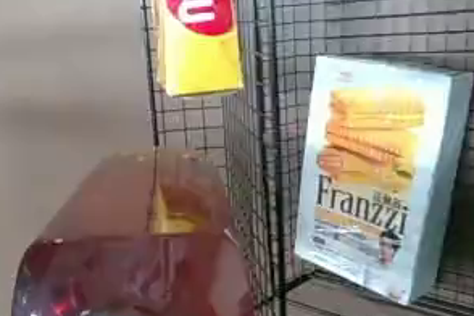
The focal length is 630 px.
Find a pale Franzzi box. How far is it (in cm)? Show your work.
Location: (386, 176)
Edges: (362, 286), (395, 63)
Apparent span = √((395 - 362)² + (286 - 63)²) = 225 px
Actual span ≈ 15.8 cm
Distance = focal length · actual span / apparent span = 630 · 15.8 / 225 = 44.2 cm
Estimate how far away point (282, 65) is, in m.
0.493
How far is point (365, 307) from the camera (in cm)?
50.5
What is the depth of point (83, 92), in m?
0.734
